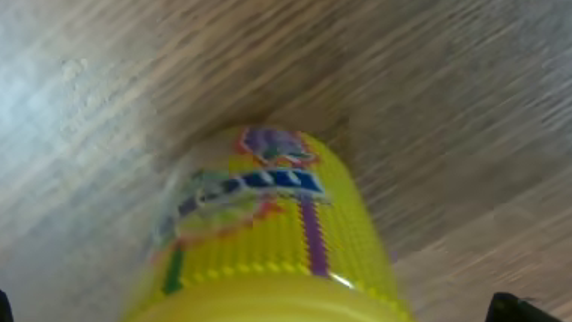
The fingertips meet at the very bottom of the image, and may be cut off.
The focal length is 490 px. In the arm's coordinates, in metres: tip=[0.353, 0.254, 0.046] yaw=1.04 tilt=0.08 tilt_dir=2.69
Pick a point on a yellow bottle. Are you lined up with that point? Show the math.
Yellow bottle: at (264, 249)
Spot straight below the gripper: (250, 186)
Gap right in the image ≈ 0.003 m
Gap up in the image ≈ 0.019 m, ignoring height (the point only appears below the landing spot because of the viewpoint)
Image right, in the arm's axes = (cos(yaw), sin(yaw)) = (cos(1.04), sin(1.04)) = (0.506, 0.862)
Image up, in the arm's axes = (-sin(yaw), cos(yaw)) = (-0.862, 0.506)
Move = gap right × image right + gap up × image up = 0.003 × (0.506, 0.862) + 0.019 × (-0.862, 0.506) = (-0.015, 0.012) m
New position = tip + move = (0.353, 0.254) + (-0.015, 0.012) = (0.338, 0.266) m
Distance to move = √((-0.015)² + 0.012²) = 0.019 m
Lined up (within 0.02 m)? 0.019 < 0.02, so yes
